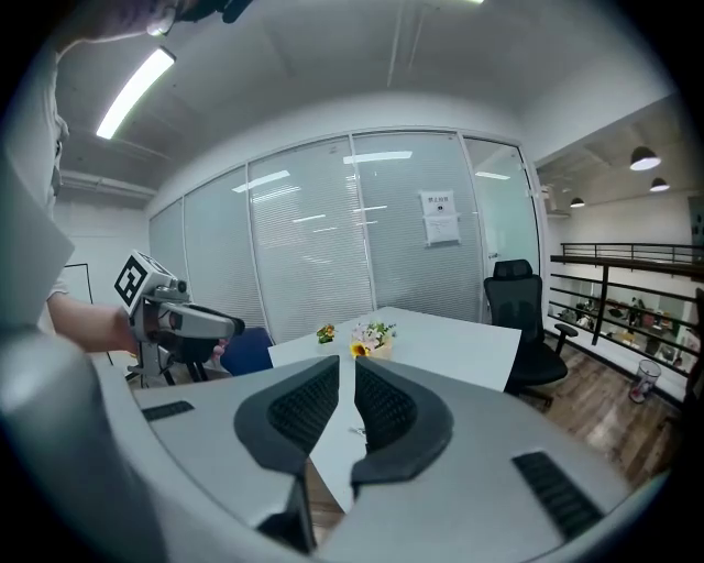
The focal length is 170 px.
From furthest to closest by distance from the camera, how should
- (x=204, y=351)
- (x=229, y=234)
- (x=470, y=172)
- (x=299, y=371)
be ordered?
(x=229, y=234) > (x=470, y=172) > (x=204, y=351) > (x=299, y=371)

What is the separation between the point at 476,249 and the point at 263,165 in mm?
2256

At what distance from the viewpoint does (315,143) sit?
132.8 centimetres

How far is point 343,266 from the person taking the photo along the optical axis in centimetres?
145.4

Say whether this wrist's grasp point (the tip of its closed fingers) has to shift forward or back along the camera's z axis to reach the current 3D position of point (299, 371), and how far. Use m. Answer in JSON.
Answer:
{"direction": "back", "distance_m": 0.022}

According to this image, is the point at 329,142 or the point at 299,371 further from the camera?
the point at 329,142

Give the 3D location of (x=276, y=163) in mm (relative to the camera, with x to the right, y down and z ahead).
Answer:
(-729, -1138, 1373)

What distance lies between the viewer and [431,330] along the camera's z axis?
2.869ft

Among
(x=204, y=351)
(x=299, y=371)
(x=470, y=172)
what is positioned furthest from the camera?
(x=470, y=172)

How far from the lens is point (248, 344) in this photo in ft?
3.328

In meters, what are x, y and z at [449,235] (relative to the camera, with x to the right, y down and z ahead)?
(0.893, -0.384, 1.352)

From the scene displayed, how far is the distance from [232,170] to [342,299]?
183.2 cm

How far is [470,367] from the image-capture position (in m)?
0.511

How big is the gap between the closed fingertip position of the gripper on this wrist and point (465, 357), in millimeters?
729

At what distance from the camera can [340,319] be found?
1.517 meters

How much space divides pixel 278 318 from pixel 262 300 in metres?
0.243

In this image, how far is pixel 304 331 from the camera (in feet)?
5.117

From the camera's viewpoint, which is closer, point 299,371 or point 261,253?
point 299,371

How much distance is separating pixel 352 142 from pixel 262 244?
1298 mm

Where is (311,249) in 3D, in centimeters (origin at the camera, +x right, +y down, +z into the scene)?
(-34.6, -26.2, 145.4)

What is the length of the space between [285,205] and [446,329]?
1610mm

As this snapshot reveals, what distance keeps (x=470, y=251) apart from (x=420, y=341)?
111.6cm

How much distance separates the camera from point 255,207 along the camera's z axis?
144.0 cm

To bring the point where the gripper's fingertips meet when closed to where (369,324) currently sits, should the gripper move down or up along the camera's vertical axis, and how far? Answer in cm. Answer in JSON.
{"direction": "down", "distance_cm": 16.1}

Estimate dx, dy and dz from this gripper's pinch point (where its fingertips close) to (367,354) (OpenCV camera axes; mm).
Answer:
(73, 237, 489)

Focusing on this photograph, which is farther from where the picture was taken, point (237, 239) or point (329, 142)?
point (237, 239)

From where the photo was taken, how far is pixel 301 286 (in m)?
1.503
